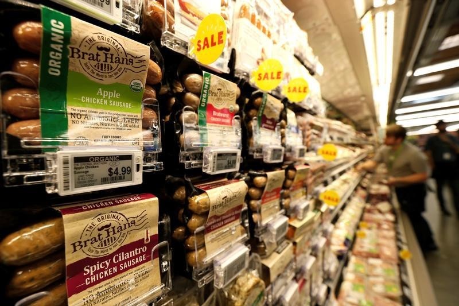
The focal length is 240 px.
The brat hans label @ (90,82) has a depth from the camera of 9.9 inches.
The distance between the camera and the packaged sausage @ (114,251) comes out to 10.7 inches.
The plastic-wrapped sausage package @ (264,127) is at a depth of 20.9 inches.
In the comparison between the digital price tag @ (97,170) and the packaged meat in display case @ (205,121), the closer to the camera is the digital price tag.
Of the spot at pixel (135,227) and the spot at pixel (16,18), the one nearer the lens is the spot at pixel (16,18).
